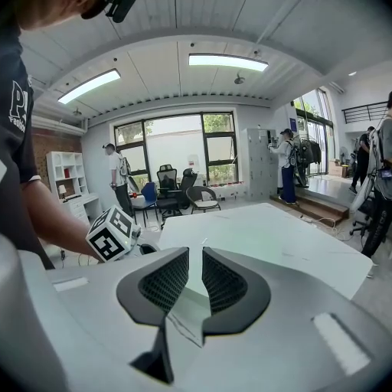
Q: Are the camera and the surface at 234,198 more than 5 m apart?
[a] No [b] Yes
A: [a]
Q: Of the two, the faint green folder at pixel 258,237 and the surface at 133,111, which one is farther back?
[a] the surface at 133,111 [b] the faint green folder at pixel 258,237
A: [a]
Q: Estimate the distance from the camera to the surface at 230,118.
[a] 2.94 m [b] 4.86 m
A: [a]
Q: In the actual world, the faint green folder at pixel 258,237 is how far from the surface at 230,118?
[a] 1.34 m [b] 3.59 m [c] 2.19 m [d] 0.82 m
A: [b]
